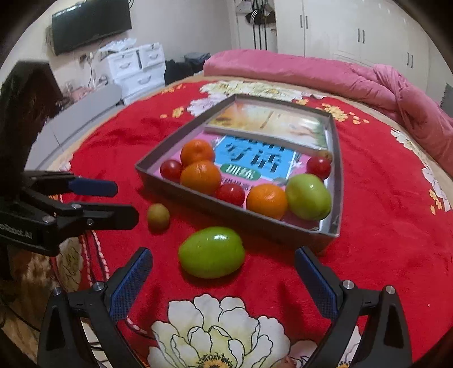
Would the large green fruit make it through a 3 centimeters-wide passage? Answer yes or no.
=> no
